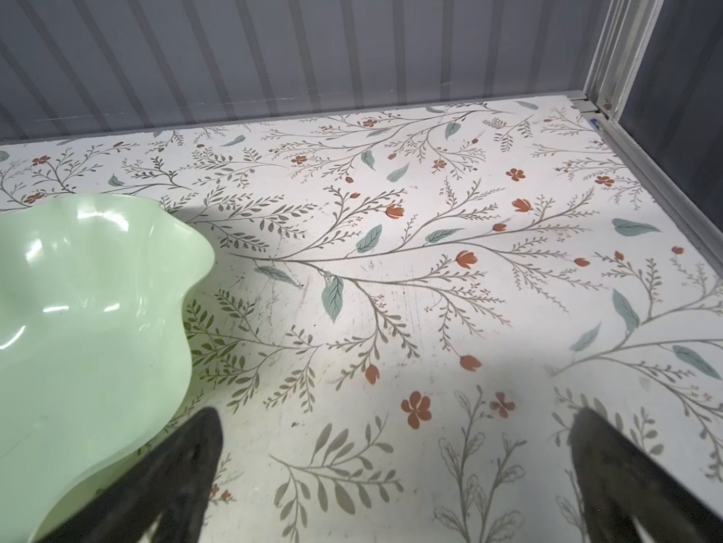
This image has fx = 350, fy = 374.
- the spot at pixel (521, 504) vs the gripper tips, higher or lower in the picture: lower
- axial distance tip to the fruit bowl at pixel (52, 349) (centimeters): 10.6
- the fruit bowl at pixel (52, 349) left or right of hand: left
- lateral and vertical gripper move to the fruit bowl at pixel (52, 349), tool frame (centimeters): left by 21.6, down by 7.7
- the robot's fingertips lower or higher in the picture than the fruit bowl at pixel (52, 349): lower
